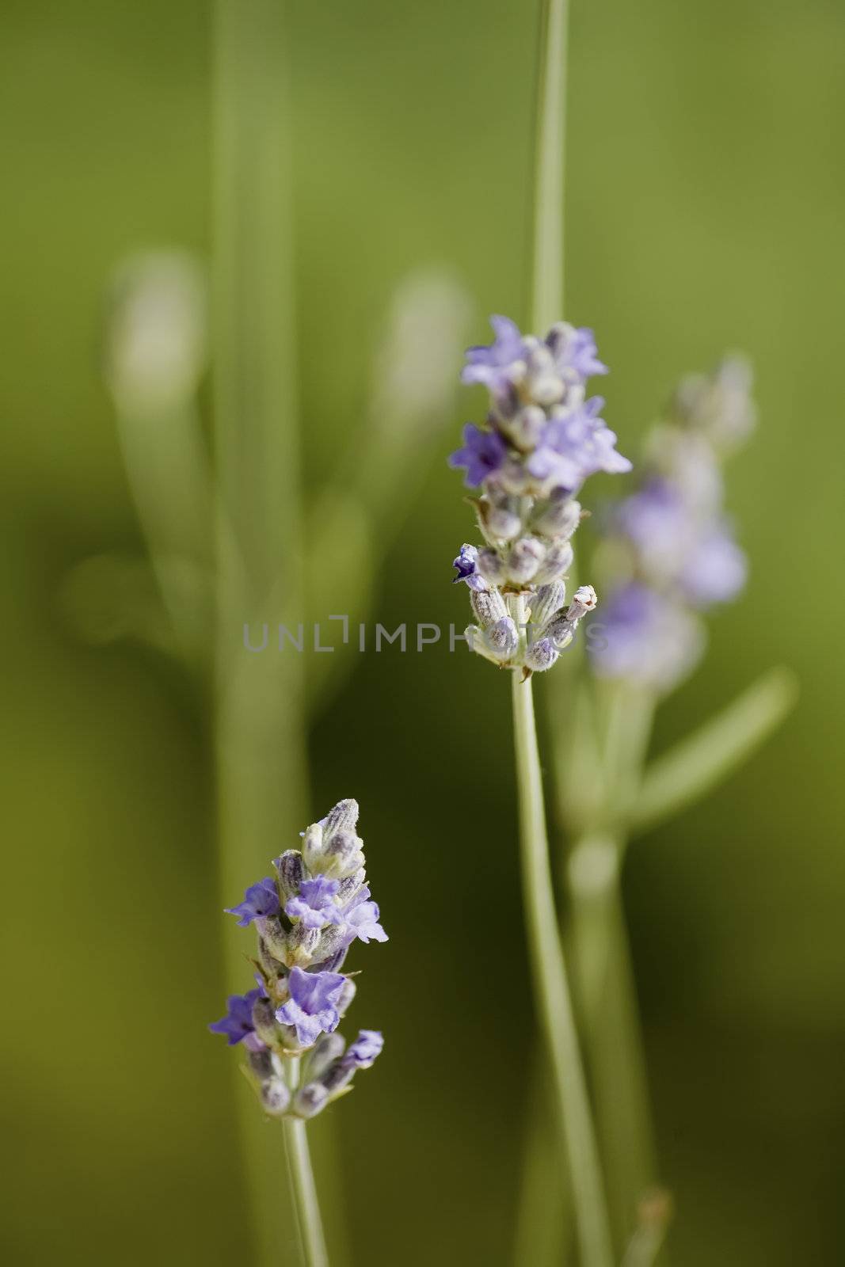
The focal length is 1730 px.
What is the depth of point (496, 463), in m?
0.165
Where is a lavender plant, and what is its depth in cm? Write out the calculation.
Pixel: (614, 732)
Edges: (621, 1245), (697, 377)
Size in the image = sqrt((697 - 621)**2 + (1245 - 377)**2) = 871 px
Real size ~ 11.5 cm
Depth = focal length * real size / size in the image = 1730 * 11.5 / 871 = 22.8 cm
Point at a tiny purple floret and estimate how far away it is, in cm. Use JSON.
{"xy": [312, 1004], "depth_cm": 16.9}
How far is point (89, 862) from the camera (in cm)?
34.0
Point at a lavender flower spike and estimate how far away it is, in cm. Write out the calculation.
Pixel: (530, 487)
Edges: (515, 667), (555, 325)
Size in the image = sqrt((555 - 515)**2 + (667 - 325)**2) = 344 px
Real size ~ 3.3 cm
Depth = focal length * real size / size in the image = 1730 * 3.3 / 344 = 16.6 cm
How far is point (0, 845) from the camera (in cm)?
33.7
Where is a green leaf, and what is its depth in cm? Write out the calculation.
Pixel: (713, 749)
Edges: (631, 823), (794, 677)
Size in the image = sqrt((794 - 631)**2 + (823 - 677)**2) = 219 px
Real size ~ 2.9 cm
Depth = focal length * real size / size in the image = 1730 * 2.9 / 219 = 22.9 cm
